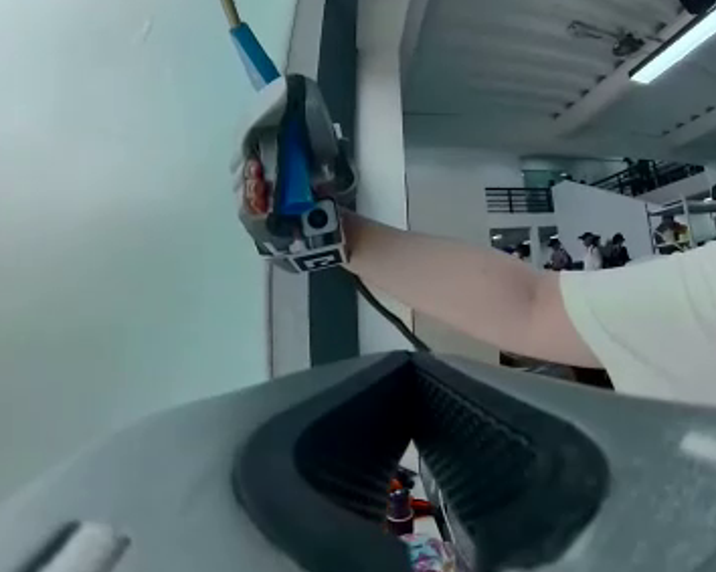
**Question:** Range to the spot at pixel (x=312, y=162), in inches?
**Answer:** 9.4 inches

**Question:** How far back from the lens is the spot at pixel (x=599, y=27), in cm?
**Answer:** 121.6 centimetres

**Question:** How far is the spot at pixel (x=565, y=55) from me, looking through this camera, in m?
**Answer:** 1.570 metres

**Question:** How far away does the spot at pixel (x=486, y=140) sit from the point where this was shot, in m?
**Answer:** 2.964 metres

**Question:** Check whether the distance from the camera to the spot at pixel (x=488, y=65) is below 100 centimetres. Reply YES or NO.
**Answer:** NO

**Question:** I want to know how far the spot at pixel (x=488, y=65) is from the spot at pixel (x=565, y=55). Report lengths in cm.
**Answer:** 66.7 centimetres

